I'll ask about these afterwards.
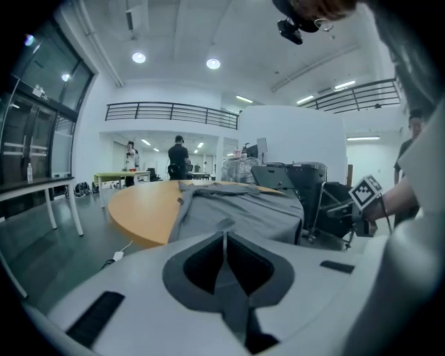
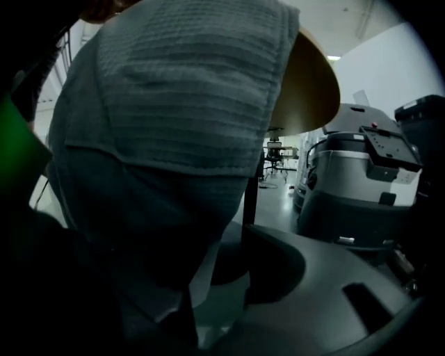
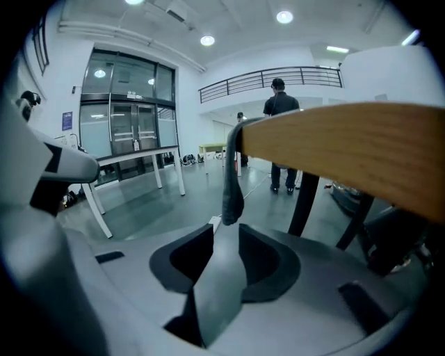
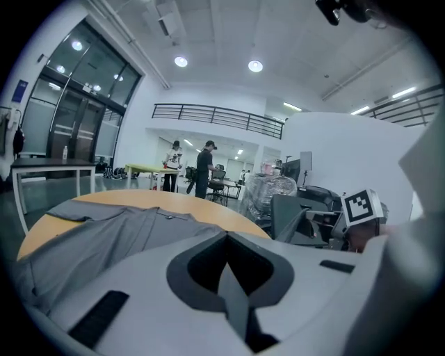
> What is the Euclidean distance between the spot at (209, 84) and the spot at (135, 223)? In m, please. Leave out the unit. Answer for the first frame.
6.02
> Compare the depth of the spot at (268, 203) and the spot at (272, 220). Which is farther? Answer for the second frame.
spot at (268, 203)
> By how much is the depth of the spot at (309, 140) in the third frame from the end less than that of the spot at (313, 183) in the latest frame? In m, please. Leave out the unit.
1.06
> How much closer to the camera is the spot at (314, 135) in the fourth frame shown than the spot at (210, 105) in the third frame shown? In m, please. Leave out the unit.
2.35
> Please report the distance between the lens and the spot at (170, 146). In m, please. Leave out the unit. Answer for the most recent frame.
6.65
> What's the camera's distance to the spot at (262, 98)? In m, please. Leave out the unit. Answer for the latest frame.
4.00
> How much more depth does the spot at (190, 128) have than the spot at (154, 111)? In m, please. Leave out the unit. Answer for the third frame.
1.29
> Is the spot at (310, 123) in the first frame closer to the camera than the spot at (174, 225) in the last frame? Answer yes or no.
no
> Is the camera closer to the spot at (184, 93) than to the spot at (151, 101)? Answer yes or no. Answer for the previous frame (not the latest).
no
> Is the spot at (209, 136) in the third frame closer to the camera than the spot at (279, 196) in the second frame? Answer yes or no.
no
